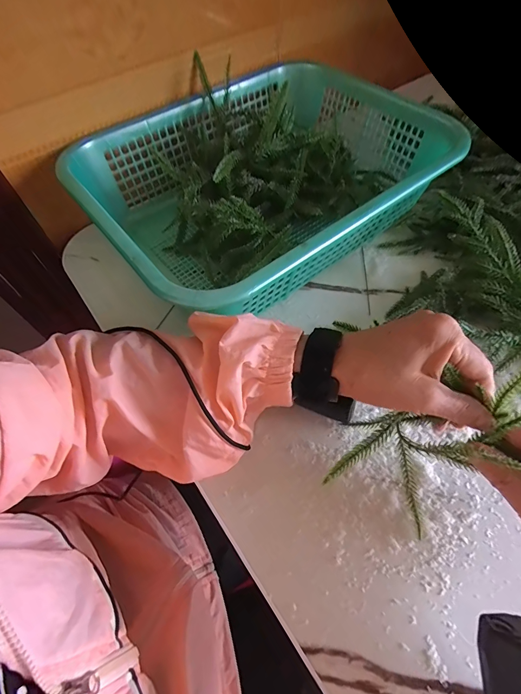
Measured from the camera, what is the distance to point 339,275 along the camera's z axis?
0.408m

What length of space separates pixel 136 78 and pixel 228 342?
371mm

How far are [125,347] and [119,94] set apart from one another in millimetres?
333

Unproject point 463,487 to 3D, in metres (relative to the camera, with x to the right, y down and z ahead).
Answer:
(0.166, 0.115, 0.280)

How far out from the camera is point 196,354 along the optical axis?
0.254 metres

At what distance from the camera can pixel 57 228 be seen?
49.3 centimetres

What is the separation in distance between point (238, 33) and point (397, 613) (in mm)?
638

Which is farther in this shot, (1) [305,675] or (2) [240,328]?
(1) [305,675]

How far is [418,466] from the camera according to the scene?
0.943ft

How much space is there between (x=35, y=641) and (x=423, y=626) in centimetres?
24.2

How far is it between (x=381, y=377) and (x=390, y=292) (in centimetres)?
19.3

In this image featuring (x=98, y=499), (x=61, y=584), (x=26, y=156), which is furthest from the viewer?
(x=98, y=499)

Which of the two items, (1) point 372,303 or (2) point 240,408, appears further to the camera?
(1) point 372,303

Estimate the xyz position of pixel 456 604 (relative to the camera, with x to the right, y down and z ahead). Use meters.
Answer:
(0.138, 0.181, 0.240)

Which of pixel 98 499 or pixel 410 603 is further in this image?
pixel 98 499

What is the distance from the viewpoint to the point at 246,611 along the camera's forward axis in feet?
1.327

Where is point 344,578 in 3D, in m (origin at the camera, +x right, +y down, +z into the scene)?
(0.062, 0.170, 0.250)

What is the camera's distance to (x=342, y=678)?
0.729ft

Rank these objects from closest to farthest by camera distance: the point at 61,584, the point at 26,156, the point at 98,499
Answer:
1. the point at 61,584
2. the point at 26,156
3. the point at 98,499

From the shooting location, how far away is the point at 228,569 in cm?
43.0

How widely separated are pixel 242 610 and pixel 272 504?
22.7 centimetres

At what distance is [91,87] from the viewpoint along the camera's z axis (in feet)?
1.187

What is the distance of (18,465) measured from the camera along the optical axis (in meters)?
0.221
